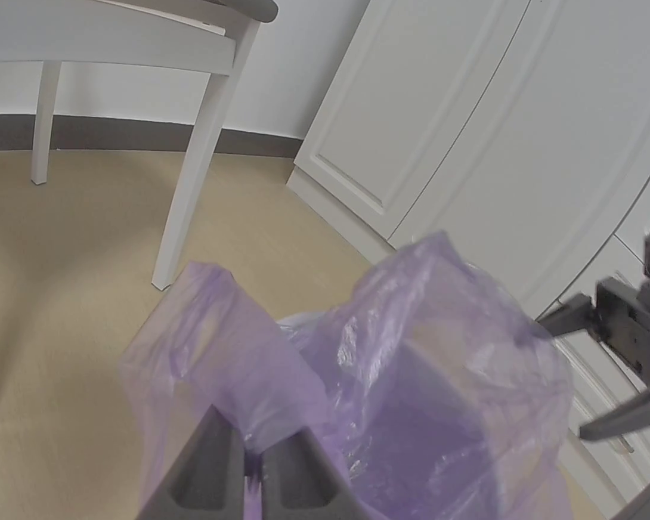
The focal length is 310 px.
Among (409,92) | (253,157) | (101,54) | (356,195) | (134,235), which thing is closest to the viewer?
(101,54)

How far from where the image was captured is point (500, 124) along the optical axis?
0.631 meters

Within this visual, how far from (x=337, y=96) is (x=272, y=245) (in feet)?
1.578

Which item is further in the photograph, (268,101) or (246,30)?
(268,101)

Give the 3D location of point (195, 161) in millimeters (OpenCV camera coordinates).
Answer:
(-154, -120, 342)

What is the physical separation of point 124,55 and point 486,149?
724 mm

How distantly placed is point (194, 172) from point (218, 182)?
1.643ft

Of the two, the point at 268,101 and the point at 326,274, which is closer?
the point at 326,274

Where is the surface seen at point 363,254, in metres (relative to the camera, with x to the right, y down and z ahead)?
(0.111, -0.016, 0.910)

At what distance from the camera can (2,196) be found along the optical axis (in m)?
0.367

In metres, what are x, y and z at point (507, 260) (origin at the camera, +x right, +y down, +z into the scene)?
(0.420, 0.007, 0.687)

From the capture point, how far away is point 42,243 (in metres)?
0.371

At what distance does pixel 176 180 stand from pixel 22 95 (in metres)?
0.433

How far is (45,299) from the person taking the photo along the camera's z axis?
32.1 centimetres

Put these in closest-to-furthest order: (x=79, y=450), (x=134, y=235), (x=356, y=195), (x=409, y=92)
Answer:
(x=79, y=450)
(x=134, y=235)
(x=409, y=92)
(x=356, y=195)

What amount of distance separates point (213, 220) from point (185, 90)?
40.4 centimetres

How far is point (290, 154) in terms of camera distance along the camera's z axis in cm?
124.5

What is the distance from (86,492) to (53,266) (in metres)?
0.331

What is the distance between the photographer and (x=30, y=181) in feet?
1.415

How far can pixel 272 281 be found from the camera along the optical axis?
0.629 metres

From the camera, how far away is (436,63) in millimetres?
669

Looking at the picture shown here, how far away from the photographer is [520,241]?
26.11 inches
